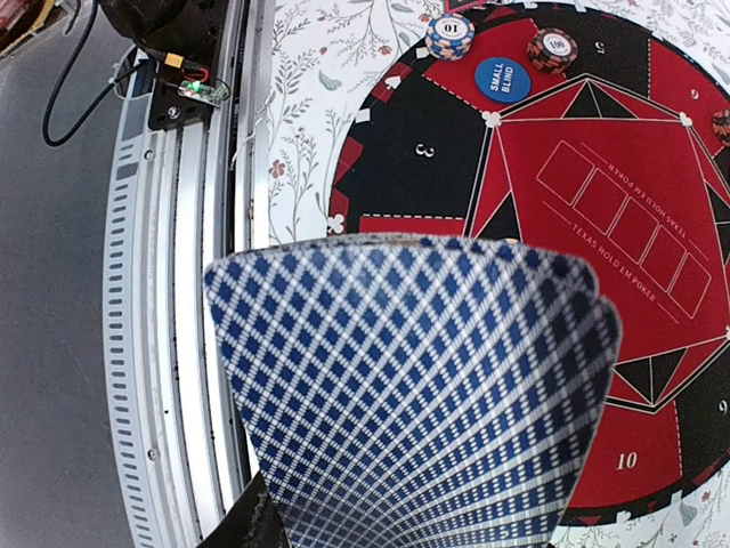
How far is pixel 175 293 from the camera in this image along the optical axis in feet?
0.987

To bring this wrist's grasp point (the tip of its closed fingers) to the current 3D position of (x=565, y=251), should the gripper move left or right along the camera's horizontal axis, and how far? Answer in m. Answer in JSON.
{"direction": "right", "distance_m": 0.147}

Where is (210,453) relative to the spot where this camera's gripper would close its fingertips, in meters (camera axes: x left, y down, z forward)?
(0.130, 0.098, 0.186)

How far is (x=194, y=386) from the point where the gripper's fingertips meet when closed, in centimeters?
24.5

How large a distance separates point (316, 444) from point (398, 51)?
33.4cm

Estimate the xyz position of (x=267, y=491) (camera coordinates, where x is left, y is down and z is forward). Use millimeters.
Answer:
(20, 45, 69)

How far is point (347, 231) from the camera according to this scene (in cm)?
28.6

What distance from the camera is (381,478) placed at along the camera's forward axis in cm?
6.4

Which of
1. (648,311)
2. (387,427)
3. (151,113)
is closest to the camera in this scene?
(387,427)

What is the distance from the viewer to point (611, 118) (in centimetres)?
27.6

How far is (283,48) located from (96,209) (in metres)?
0.243

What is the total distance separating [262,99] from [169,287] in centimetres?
18.2

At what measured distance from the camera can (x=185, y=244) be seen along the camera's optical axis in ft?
0.998

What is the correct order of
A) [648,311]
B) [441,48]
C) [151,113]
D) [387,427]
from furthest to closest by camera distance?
1. [151,113]
2. [441,48]
3. [648,311]
4. [387,427]

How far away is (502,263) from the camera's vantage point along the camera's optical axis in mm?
52

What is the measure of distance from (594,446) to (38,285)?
1.824ft

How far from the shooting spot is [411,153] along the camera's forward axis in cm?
29.1

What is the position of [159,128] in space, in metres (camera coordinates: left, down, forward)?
(0.197, -0.136, 0.317)

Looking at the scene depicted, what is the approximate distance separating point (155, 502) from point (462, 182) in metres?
0.385

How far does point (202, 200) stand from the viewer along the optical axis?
30.9 centimetres

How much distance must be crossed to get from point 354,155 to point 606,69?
0.834 feet

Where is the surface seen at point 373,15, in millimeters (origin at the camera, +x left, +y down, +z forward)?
(-6, -244, 317)

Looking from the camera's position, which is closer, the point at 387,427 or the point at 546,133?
the point at 387,427

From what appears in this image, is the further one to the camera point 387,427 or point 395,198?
point 395,198

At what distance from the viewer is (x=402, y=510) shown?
66 millimetres

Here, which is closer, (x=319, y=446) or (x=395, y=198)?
(x=319, y=446)

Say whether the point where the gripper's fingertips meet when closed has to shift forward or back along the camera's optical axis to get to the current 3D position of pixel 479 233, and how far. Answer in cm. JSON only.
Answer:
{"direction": "forward", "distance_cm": 18.2}
